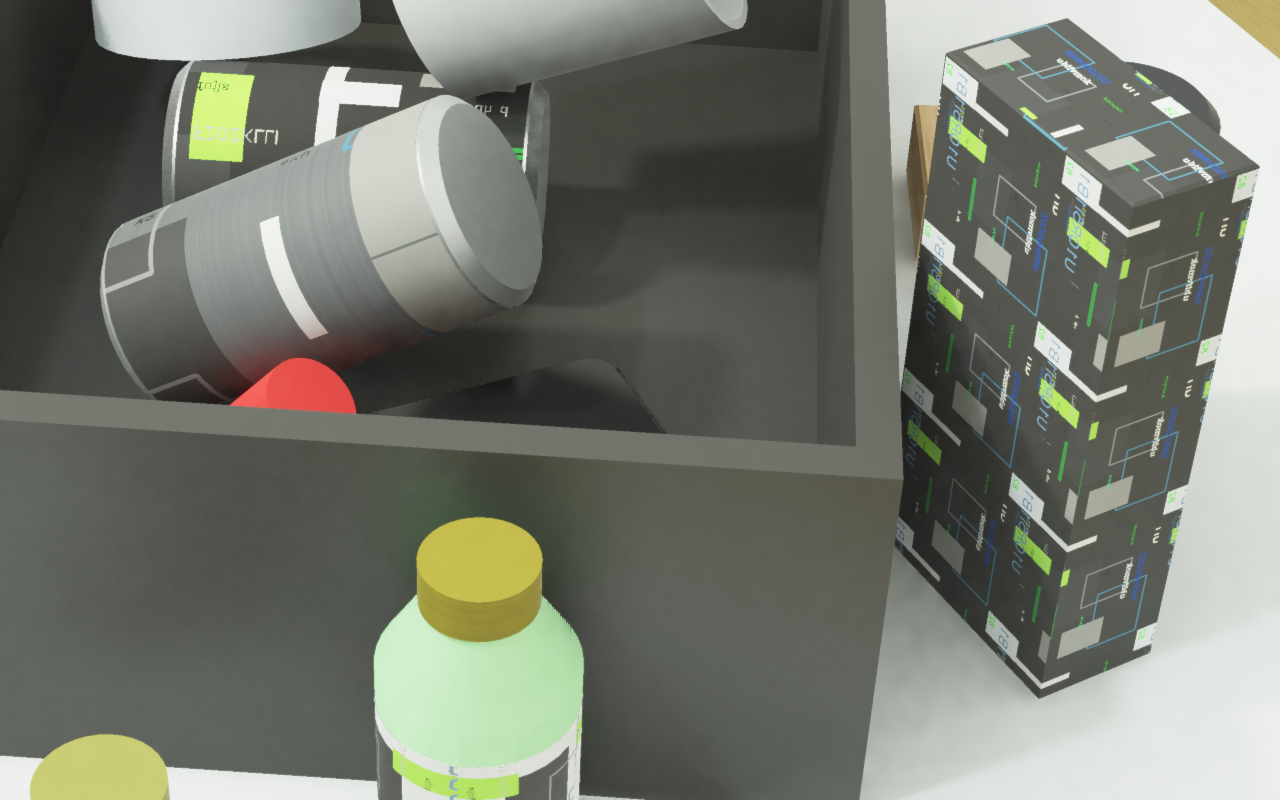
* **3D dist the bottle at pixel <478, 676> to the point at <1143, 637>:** 229 mm.
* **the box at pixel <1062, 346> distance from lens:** 701 mm.
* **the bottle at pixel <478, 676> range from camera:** 638 mm.
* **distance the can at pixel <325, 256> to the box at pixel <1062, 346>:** 216 mm.
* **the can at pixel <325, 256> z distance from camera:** 774 mm.
